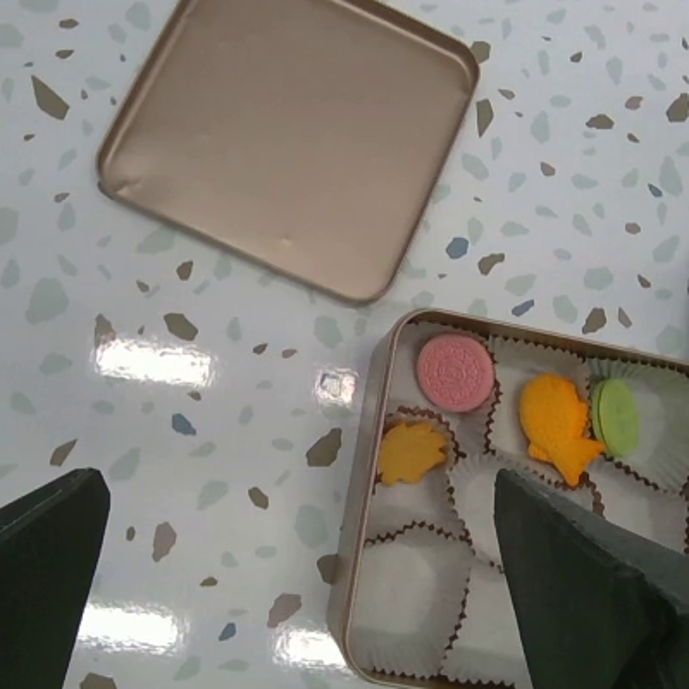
To have a horizontal scan of the image reach the green round at pixel (617, 409) only after the pink round at pixel (455, 374), should it begin at the right or left edge?
left

A person stands opposite the camera, facing it. Is 'reach right from the pink round at pixel (455, 374)' the right advice for getting the green round at pixel (617, 409)?
no

If the orange fish were pushed a little toward the left edge of the frame, would it get farther from the centre?
no

In the camera image, if the gripper moves a little to the left, is it moving away from or toward the orange fish?
away from

